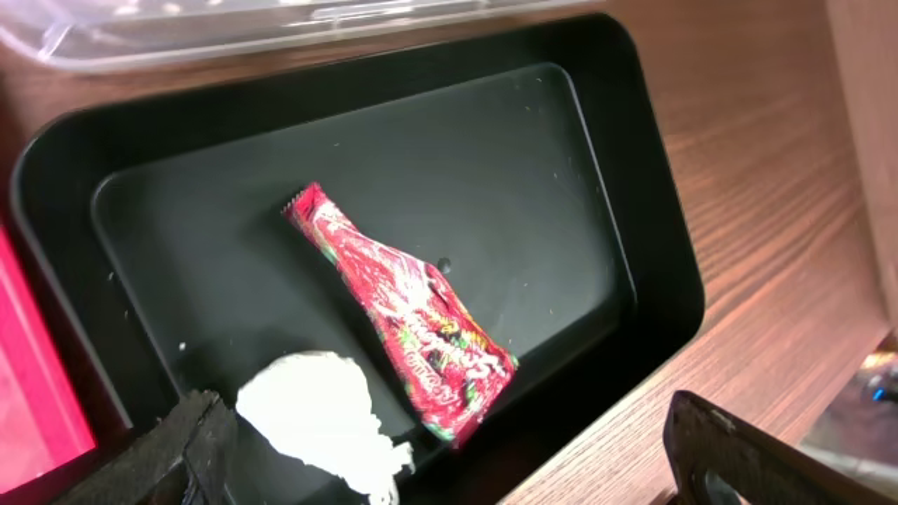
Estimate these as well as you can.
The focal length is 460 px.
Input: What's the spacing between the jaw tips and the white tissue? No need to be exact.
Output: 92 mm.
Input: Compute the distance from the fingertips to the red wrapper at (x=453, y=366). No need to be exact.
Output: 108 mm.
